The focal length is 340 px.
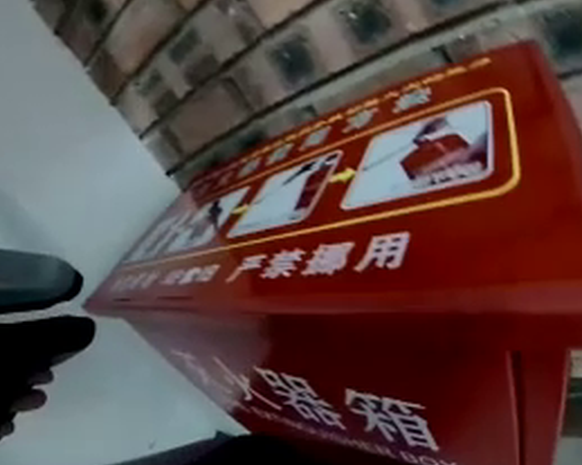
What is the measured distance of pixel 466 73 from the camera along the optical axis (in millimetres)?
179

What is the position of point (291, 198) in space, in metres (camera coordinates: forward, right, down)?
(0.188, 0.000, -0.019)

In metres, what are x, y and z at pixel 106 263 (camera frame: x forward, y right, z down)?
(0.387, -0.229, 0.036)

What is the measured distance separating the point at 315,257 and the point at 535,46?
177 mm

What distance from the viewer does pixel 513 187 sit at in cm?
9.8

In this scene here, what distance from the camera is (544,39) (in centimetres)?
20.3

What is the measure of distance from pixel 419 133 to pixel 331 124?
0.312ft

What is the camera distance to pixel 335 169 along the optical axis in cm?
18.2

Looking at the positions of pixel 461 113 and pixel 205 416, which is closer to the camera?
pixel 461 113

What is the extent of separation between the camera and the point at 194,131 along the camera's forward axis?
39.2cm

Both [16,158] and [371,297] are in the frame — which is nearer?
[371,297]

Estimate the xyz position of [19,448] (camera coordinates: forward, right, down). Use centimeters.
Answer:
(36.2, -41.1, 32.1)

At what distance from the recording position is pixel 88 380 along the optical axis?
46.5 cm

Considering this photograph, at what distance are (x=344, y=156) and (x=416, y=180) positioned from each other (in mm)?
64

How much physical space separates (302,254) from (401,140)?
78mm

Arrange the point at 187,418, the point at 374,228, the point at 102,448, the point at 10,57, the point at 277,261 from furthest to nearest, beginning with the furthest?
1. the point at 187,418
2. the point at 102,448
3. the point at 10,57
4. the point at 277,261
5. the point at 374,228

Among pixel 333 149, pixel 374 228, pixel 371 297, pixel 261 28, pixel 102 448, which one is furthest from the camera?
pixel 102 448

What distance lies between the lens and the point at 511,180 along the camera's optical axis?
0.331 ft

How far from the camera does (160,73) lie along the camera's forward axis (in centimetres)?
35.2

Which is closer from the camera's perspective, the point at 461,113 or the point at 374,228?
the point at 374,228

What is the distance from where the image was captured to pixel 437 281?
9.0cm

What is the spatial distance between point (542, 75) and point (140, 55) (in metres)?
0.374

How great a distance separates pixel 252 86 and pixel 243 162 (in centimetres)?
8.3
